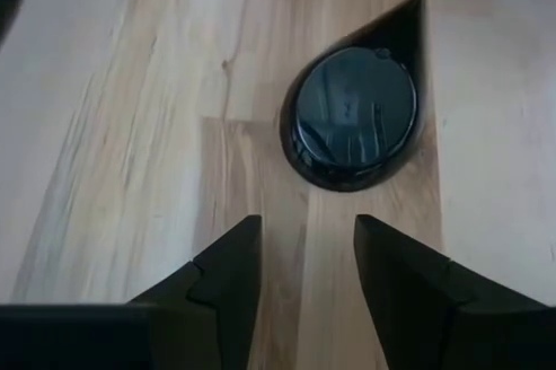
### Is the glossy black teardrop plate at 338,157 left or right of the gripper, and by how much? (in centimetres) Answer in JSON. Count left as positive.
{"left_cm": -1.0}

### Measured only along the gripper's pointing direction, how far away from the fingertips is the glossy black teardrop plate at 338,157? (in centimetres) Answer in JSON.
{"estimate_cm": 2.0}

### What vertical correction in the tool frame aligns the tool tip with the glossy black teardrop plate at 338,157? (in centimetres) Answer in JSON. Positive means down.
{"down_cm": -1.8}

